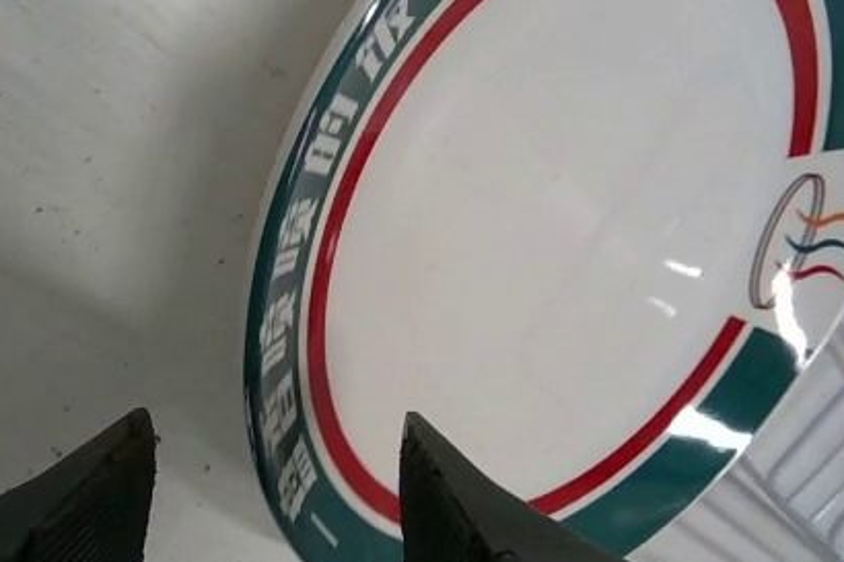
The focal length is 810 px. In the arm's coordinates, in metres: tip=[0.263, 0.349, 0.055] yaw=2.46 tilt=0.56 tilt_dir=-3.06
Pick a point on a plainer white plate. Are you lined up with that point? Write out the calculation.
Plainer white plate: pixel (593, 169)
Spot straight below the gripper: (243, 385)
Gap right in the image ≈ 0.099 m
Gap up in the image ≈ 0.027 m
Image right, in the arm's axes = (cos(yaw), sin(yaw)) = (cos(2.46), sin(2.46)) = (-0.777, 0.630)
Image up, in the arm's axes = (-sin(yaw), cos(yaw)) = (-0.630, -0.777)
Move = gap right × image right + gap up × image up = 0.099 × (-0.777, 0.630) + 0.027 × (-0.630, -0.777) = (-0.094, 0.041) m
Goal = tip + move = (0.263, 0.349) + (-0.094, 0.041) = (0.169, 0.390) m
Length of the move = √((-0.094)² + 0.041²) = 0.103 m
Lined up (within 0.02 m)? 0.103 ≥ 0.02, so no
